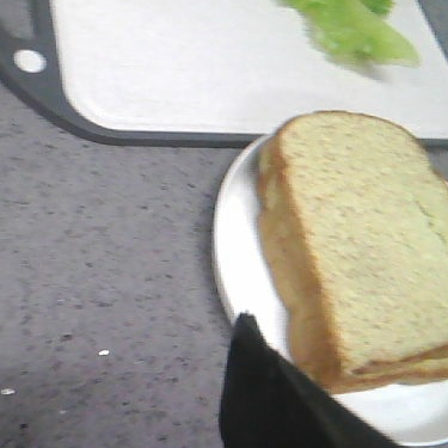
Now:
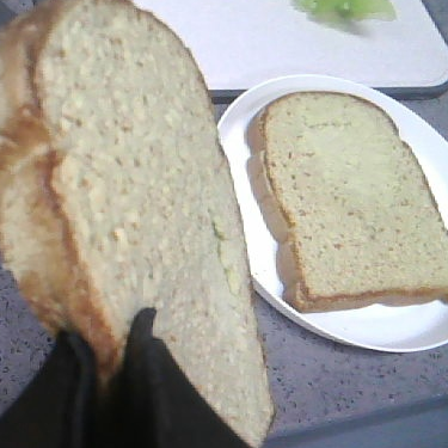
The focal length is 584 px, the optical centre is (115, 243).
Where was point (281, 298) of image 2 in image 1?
hidden
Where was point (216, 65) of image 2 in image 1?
[229, 104]
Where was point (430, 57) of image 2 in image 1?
out of view
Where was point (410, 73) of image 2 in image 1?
[428, 124]
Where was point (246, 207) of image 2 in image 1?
[255, 269]
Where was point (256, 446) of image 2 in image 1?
out of view
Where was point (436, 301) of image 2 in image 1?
out of view
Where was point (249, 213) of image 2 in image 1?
[257, 276]
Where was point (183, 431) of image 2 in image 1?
on the gripper
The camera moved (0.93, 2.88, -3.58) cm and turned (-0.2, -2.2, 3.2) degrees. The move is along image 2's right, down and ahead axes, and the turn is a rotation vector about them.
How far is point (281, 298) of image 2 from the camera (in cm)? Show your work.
Match in image 1: hidden, so can't triangulate
Estimated depth ~ 31.7 cm
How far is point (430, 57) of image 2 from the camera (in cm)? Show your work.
Match in image 1: out of view, so can't triangulate
Estimated depth ~ 43.9 cm
